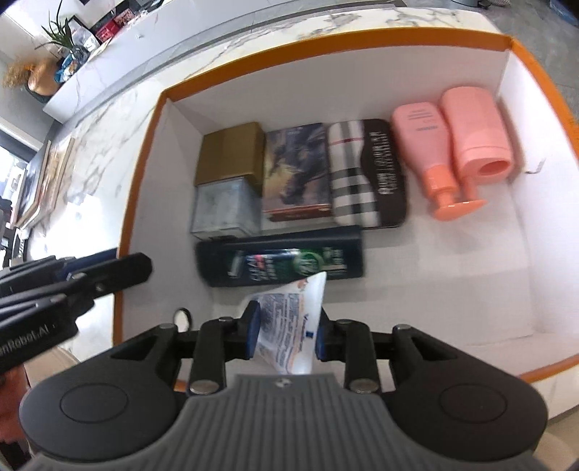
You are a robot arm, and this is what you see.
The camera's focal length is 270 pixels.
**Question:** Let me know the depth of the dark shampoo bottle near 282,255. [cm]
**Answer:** 20.0 centimetres

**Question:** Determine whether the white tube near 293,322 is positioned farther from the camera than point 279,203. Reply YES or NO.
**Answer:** NO

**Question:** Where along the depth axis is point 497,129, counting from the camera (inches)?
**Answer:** 5.9 inches

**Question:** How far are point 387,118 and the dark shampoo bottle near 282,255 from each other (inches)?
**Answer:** 6.4 inches

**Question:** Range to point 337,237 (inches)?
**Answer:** 7.5 inches

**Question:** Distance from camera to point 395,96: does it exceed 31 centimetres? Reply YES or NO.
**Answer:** NO

